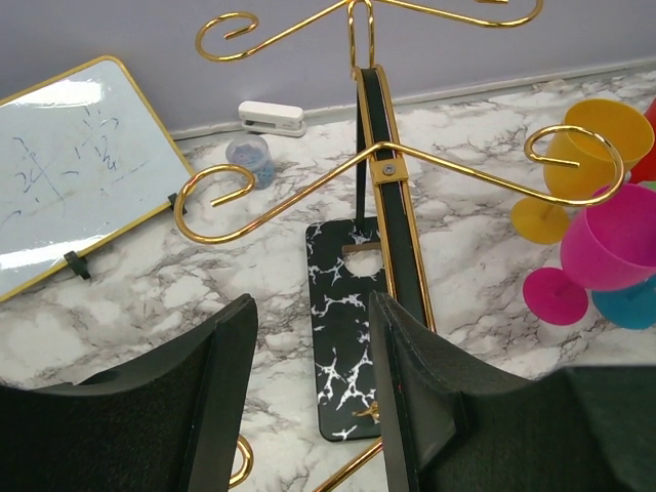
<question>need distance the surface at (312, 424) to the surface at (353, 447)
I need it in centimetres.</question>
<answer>~4.9 cm</answer>
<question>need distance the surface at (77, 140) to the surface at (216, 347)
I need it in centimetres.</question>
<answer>~54.7 cm</answer>
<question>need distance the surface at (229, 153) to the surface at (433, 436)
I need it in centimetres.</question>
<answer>~53.6 cm</answer>
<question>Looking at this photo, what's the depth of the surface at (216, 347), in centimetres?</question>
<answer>~9.5 cm</answer>
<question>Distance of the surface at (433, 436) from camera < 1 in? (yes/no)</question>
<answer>No</answer>
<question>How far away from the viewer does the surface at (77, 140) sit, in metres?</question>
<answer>~0.518 m</answer>
